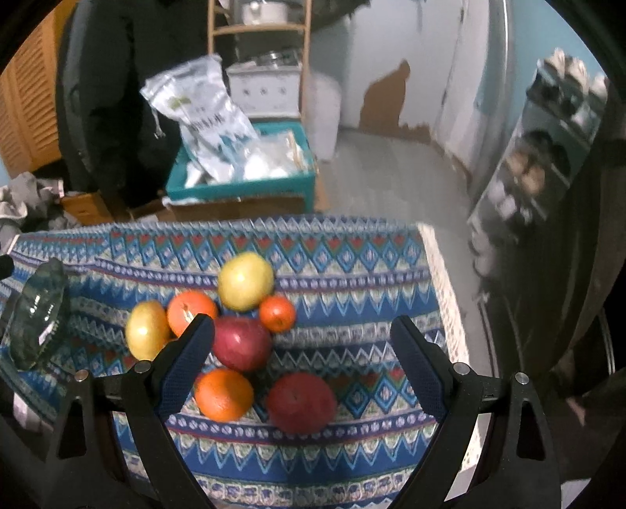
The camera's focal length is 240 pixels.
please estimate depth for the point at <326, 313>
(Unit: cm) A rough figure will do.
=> 32
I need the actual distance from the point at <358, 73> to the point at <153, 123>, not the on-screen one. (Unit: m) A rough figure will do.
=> 1.25
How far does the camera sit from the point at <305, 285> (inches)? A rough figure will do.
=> 14
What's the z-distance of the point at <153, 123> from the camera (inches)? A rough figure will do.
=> 20
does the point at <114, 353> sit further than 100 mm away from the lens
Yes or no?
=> yes
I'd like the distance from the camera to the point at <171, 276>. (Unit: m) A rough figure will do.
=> 0.34
